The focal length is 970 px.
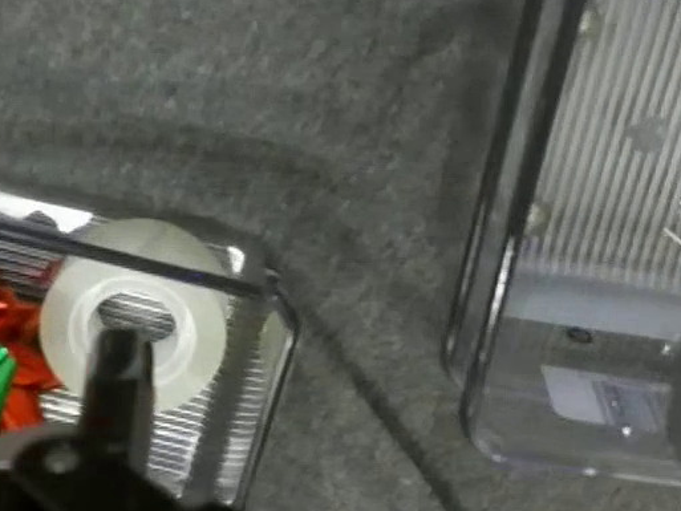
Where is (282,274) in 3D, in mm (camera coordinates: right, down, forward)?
(-18, 6, 287)

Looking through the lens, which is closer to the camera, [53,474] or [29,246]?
[53,474]

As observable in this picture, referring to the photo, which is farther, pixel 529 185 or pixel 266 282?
pixel 266 282

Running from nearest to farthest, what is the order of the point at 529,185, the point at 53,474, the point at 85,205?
the point at 53,474
the point at 529,185
the point at 85,205

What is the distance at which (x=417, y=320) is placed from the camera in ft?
0.970

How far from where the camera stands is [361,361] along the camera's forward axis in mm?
301

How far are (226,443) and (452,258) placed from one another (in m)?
0.092

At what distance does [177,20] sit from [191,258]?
67 millimetres

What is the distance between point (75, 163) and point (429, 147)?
3.95 inches

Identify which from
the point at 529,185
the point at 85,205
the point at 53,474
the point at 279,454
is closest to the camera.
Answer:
the point at 53,474

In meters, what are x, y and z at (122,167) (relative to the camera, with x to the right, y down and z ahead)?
(-0.062, -0.025, 0.273)

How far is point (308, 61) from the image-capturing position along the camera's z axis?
0.869ft

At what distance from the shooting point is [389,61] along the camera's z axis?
0.872 feet

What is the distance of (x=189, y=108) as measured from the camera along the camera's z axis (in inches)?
10.56

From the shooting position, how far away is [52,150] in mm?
270

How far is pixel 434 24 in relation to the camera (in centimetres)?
26.2

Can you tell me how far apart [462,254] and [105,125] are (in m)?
0.108

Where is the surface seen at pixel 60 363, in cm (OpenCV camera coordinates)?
(-8.1, 3.1, 27.5)

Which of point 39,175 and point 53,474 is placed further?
point 39,175

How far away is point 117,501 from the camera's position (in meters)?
0.104

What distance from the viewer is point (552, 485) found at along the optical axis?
1.049ft

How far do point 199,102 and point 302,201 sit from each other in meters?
0.040

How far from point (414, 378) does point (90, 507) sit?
207 millimetres
